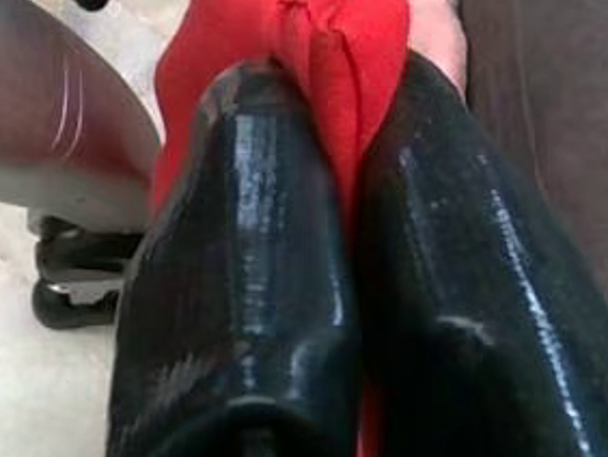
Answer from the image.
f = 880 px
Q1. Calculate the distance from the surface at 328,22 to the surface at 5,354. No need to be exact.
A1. 32in

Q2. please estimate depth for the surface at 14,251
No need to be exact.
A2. 35in

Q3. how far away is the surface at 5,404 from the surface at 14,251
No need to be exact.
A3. 6in

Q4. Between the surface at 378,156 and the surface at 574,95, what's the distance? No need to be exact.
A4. 19in

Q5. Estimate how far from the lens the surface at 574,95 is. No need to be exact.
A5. 20in

